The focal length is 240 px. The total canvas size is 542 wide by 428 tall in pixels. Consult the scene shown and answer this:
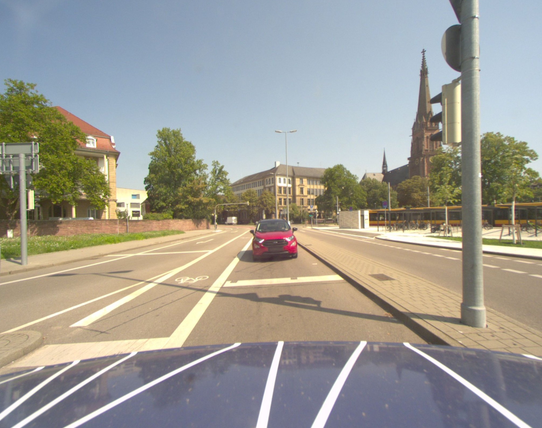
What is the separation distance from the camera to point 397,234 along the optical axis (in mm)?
22382

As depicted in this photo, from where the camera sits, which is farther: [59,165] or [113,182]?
[113,182]

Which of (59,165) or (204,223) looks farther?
(204,223)

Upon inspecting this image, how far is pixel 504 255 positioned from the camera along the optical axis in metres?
9.17

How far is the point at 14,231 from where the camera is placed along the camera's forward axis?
102ft

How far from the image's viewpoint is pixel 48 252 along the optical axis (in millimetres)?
14150

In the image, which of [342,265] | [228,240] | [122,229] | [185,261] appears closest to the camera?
[342,265]

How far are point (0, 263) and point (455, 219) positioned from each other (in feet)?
153

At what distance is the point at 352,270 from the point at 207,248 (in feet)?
37.5

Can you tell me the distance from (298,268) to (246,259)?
3.28 m

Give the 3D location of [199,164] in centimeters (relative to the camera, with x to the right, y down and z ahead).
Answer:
(-1590, -1123, 5649)

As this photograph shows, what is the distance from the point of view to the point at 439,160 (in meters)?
61.1

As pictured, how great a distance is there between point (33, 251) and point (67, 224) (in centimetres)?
2462

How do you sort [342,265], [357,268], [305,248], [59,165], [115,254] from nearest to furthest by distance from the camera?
[357,268] < [342,265] < [305,248] < [115,254] < [59,165]

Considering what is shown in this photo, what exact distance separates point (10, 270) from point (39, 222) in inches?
1158

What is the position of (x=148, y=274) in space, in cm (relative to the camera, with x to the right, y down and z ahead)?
(-428, 212, 873)

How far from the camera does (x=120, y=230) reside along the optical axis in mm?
37731

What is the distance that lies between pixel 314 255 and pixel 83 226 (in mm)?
37211

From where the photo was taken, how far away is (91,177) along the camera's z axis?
35.1 m

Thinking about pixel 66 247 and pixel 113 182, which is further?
pixel 113 182

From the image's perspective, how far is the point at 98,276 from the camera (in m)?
8.86

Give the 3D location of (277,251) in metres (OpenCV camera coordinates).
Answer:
(0.30, 1.40, 9.11)

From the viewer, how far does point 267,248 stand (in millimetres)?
8773
